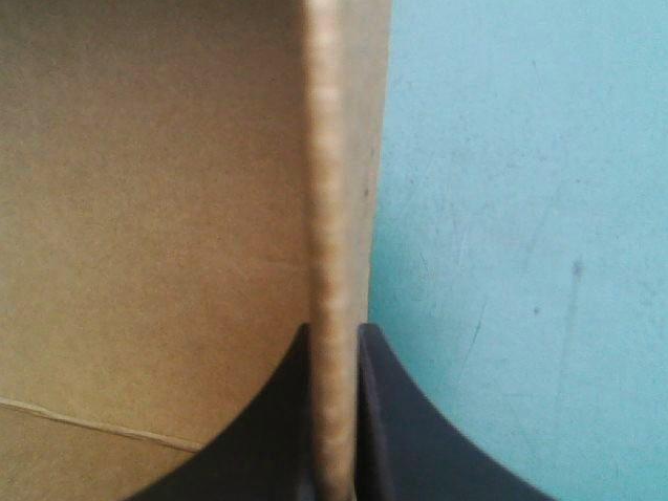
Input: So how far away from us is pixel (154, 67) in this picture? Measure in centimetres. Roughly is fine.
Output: About 17 centimetres from the camera.
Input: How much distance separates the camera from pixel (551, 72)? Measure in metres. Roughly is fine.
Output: I'd estimate 0.35 metres.
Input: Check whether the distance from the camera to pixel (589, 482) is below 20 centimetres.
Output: No.
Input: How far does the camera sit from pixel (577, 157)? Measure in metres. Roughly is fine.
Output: It's about 0.34 metres away.
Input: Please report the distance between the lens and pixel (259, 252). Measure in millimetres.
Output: Its depth is about 181 millimetres.
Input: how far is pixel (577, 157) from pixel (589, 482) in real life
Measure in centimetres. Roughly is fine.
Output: approx 20 centimetres
